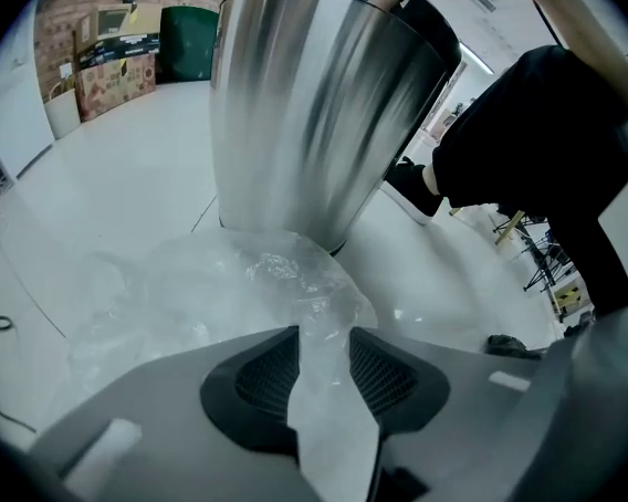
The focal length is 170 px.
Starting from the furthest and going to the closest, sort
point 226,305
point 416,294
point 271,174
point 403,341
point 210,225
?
point 416,294
point 210,225
point 226,305
point 271,174
point 403,341

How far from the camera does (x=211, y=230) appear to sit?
9.45 inches

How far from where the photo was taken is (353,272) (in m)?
0.29

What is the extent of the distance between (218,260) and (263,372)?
0.20 meters

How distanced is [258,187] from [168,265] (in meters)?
0.18

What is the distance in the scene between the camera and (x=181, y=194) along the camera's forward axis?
0.27m

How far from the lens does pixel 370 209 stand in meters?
0.41

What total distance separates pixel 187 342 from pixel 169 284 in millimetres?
82

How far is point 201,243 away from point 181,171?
22.2 centimetres

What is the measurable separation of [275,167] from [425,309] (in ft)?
1.17

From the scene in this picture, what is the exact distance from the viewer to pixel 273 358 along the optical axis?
0.07 m

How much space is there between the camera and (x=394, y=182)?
0.46 metres

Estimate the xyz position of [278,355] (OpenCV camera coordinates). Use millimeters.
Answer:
(-18, 51, 73)

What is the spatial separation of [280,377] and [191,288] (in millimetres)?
192

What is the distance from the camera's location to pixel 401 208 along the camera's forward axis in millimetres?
467

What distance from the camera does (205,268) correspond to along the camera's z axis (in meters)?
0.21

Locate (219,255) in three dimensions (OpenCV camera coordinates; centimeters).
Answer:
(-13.7, 0.7, 22.5)

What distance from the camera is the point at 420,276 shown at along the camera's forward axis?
0.33 m

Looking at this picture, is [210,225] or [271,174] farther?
[210,225]

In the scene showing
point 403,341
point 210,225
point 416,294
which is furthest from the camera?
point 416,294

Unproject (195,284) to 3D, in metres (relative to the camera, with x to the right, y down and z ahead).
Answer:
(-0.162, 0.046, 0.200)

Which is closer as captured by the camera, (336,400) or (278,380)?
(278,380)

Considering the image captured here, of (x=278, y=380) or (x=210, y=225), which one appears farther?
(x=210, y=225)
